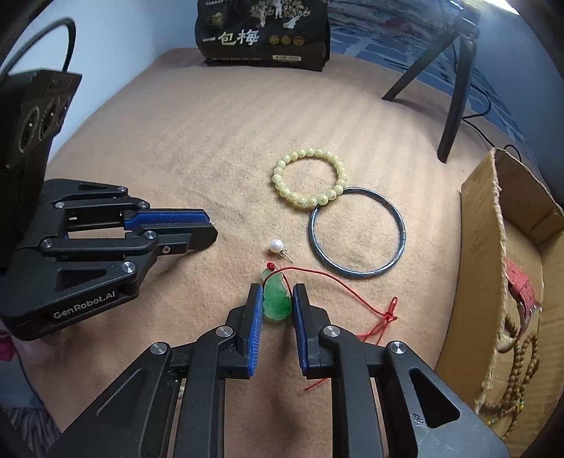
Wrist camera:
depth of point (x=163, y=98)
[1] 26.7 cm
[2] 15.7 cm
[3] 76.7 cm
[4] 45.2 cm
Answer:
1
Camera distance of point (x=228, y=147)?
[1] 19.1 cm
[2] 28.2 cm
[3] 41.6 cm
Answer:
1
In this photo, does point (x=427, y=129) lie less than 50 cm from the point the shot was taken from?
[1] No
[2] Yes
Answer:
2
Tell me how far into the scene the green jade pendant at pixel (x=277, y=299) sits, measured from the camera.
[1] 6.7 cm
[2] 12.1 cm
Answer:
2
